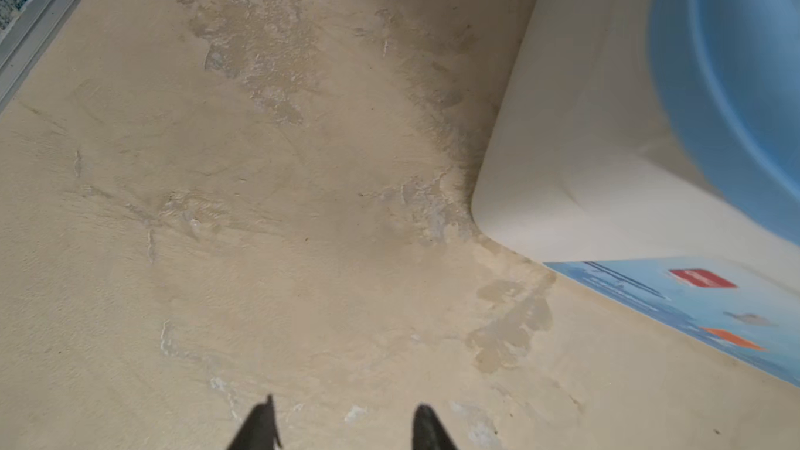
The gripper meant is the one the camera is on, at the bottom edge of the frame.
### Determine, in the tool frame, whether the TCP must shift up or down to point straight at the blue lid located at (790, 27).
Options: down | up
up

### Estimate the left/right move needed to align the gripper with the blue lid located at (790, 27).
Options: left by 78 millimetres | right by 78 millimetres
right by 78 millimetres

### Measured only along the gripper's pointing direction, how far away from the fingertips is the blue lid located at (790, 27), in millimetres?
11 millimetres.

